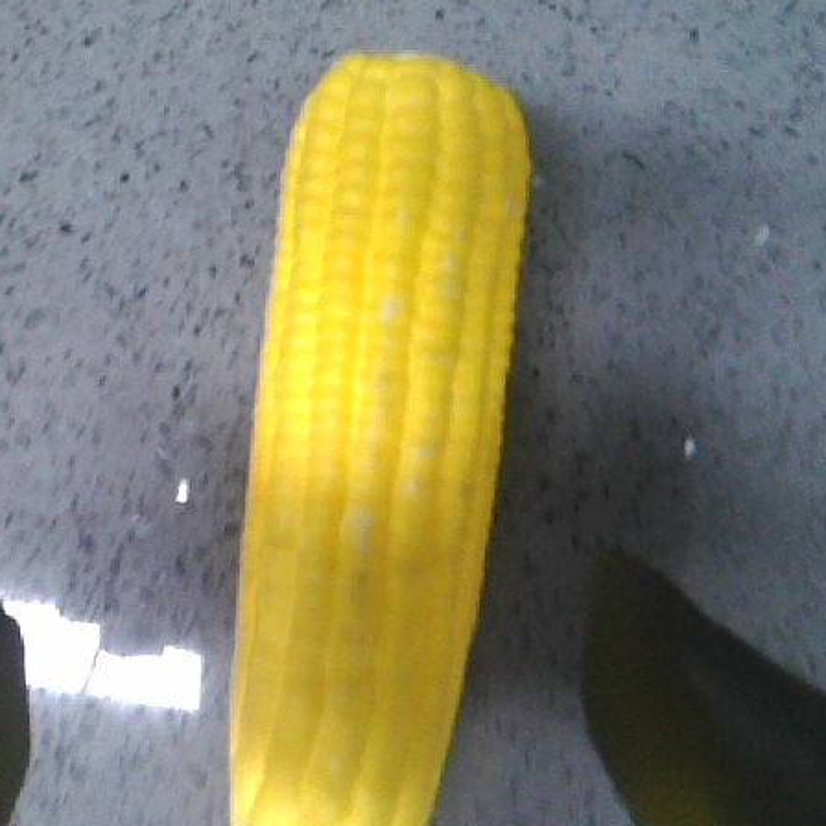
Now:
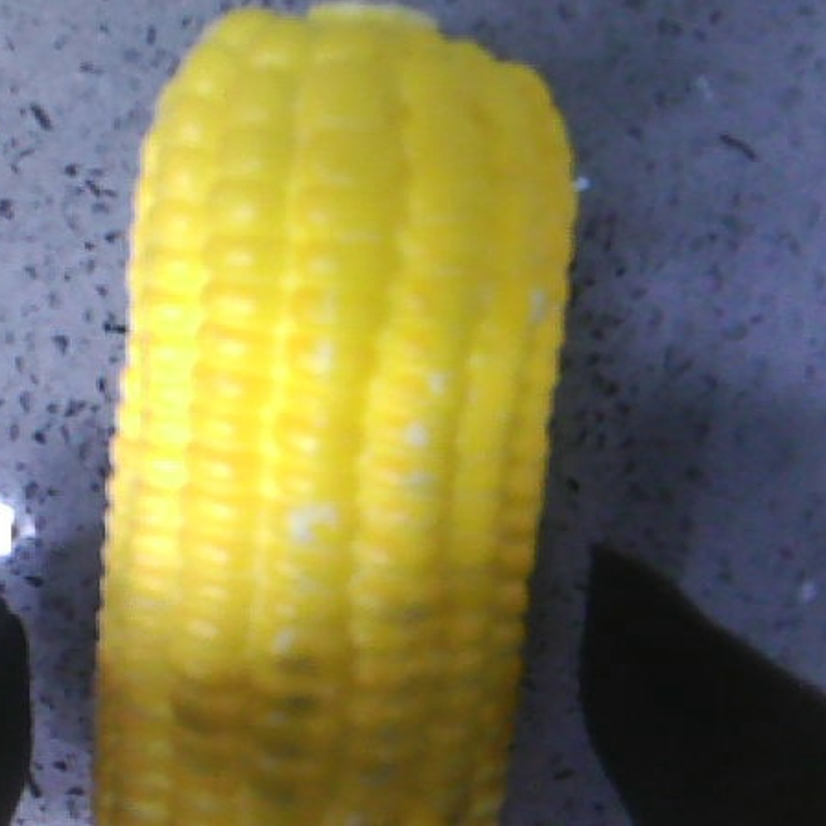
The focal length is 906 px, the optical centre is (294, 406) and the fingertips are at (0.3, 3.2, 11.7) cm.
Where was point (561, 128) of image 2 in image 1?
[521, 121]
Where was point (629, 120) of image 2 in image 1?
[566, 142]
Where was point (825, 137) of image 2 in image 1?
[686, 155]
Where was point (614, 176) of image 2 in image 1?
[558, 176]
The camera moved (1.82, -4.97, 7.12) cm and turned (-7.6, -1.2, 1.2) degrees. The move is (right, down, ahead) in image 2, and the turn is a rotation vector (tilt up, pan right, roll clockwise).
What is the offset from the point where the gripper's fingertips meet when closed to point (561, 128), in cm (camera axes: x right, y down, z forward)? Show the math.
Same point in image 1: (521, 121)
Lens distortion: small
With the camera's turn undone = (521, 121) rotated by (7.6, 1.2, -1.2) degrees = (546, -25)
Shift in y = -25 - 128 = -153 px
Pixels from centre = -25 - 406 = -431 px
Depth = (focal length * move down - pixels from centre * move ahead) / shift = (906 * (-4.97) - (-431) * 7.12) / (-153) = (-4502.82 - (-3068.72)) / (-153) = -1434.1 / (-153) = 9.4 cm
Right of the camera = (x - centre x) * depth / focal length = (561 - 294) * 9.4 / 906 = 2.8 cm
Down from the camera = (y - centre y) * depth / focal length = (128 - 406) * 9.4 / 906 = -2.9 cm
Offset = (right, down, depth) - fingertips = (2.8, -2.9, 9.4) - (0.3, 3.2, 11.7) = (2.5, -6.1, -2.3) cm
Between the fingers? no
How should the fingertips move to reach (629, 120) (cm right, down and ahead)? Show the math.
Same point in image 1: (566, 142)
Lens distortion: small
With the camera's turn undone = (566, 142) rotated by (7.6, 1.2, -1.2) degrees = (594, -3)
Shift in y = -3 - 120 = -123 px
Pixels from centre = -3 - 406 = -409 px
Depth = (focal length * move down - pixels from centre * move ahead) / shift = (906 * (-4.97) - (-409) * 7.12) / (-123) = (-4502.82 - (-2912.08)) / (-123) = -1590.74 / (-123) = 12.9 cm
Right of the camera = (x - centre x) * depth / focal length = (629 - 294) * 12.9 / 906 = 4.8 cm
Down from the camera = (y - centre y) * depth / focal length = (120 - 406) * 12.9 / 906 = -4.1 cm
Offset = (right, down, depth) - fingertips = (4.8, -4.1, 12.9) - (0.3, 3.2, 11.7) = (4.5, -7.3, 1.2) cm
Between the fingers? no
